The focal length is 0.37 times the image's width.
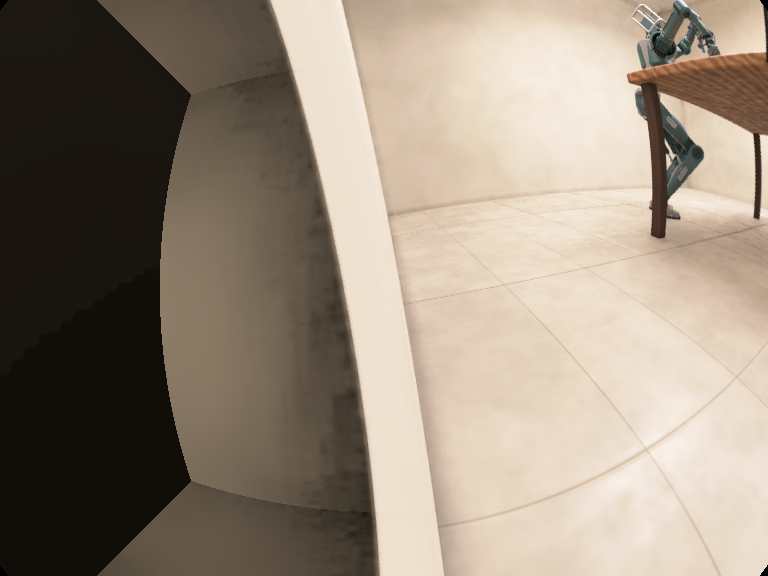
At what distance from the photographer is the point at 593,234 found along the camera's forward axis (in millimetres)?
1036

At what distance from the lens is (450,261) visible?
3.430 ft

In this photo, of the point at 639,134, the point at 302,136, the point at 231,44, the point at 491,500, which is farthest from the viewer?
the point at 639,134

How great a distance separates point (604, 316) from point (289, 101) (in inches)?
27.80

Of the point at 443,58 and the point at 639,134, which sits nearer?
the point at 443,58

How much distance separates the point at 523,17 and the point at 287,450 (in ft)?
10.829

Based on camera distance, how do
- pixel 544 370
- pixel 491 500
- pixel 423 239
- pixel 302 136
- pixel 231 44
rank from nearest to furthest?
pixel 231 44
pixel 302 136
pixel 491 500
pixel 544 370
pixel 423 239

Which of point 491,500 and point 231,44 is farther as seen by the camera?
point 491,500

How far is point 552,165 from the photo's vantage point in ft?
7.110

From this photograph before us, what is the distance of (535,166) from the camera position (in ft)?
7.151

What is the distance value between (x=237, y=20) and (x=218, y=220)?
0.138 meters

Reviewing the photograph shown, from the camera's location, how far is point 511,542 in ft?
0.653

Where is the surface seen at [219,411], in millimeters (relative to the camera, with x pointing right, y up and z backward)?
(-53, -40, -76)

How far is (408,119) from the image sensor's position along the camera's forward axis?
205.0 centimetres

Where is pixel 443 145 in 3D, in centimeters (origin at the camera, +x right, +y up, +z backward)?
(49.4, 118.3, -213.5)

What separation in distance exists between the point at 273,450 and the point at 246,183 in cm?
12.3

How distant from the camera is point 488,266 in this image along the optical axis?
3.047 feet

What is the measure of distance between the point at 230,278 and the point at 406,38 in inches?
105.58

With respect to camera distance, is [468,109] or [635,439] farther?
[468,109]

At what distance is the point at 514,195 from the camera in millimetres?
2289

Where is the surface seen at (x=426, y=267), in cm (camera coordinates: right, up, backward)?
(15.5, 7.5, -103.5)

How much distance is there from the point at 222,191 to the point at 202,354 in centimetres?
6.6

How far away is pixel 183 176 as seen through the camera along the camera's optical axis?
0.244 feet
